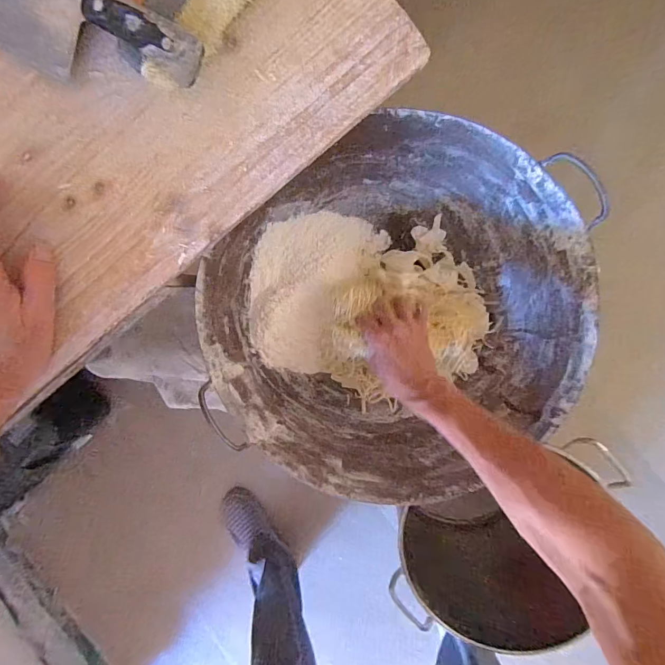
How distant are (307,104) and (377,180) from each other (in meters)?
0.34

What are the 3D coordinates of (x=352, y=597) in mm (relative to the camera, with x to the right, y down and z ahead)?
(47, 704, 1128)

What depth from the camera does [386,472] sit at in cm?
58.7

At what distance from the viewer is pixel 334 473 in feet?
1.89

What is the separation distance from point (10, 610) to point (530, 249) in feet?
4.83

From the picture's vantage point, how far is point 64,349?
318 millimetres

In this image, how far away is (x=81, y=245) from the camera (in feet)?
1.00

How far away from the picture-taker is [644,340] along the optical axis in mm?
1242

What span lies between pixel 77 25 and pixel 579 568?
577 millimetres

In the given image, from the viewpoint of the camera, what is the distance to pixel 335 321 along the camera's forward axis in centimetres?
60.2

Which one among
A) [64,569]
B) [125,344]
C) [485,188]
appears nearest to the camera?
[485,188]

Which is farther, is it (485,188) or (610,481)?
(610,481)

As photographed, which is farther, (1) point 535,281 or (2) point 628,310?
(2) point 628,310

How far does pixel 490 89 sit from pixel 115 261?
145.2 cm

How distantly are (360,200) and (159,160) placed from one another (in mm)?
390

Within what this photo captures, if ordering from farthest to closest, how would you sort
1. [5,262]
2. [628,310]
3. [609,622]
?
1. [628,310]
2. [609,622]
3. [5,262]

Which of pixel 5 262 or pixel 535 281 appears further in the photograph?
pixel 535 281

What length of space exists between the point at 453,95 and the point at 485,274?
3.327 ft

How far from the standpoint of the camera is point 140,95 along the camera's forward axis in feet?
0.95

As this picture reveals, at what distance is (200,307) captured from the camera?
0.54m

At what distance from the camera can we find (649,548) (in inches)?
12.88

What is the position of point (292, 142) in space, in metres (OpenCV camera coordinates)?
(-0.031, -0.143, 0.290)

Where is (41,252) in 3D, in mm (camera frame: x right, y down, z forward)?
(-228, -63, 295)
